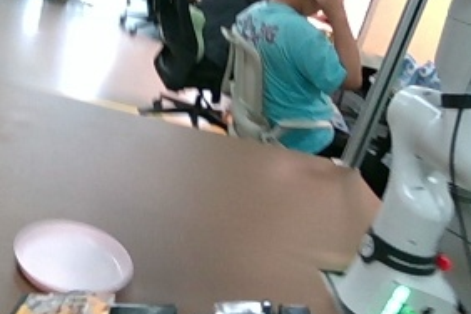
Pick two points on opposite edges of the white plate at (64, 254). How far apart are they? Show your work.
Physical span ≈ 18.5 cm
Edge pixels: (15, 256), (129, 256)
Apparent span = 129 − 15 = 114 px
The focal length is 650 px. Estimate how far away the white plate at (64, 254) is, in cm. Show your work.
Depth = focal length × physical span ÷ apparent span = 650 × 18.5 ÷ 114 = 105.5 cm
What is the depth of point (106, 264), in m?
1.036
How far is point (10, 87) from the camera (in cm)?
165.7
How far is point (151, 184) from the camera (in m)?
1.366
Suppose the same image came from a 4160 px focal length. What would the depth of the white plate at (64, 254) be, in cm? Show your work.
Depth = focal length × physical span ÷ apparent span = 4160 × 18.5 ÷ 114 = 675.1 cm
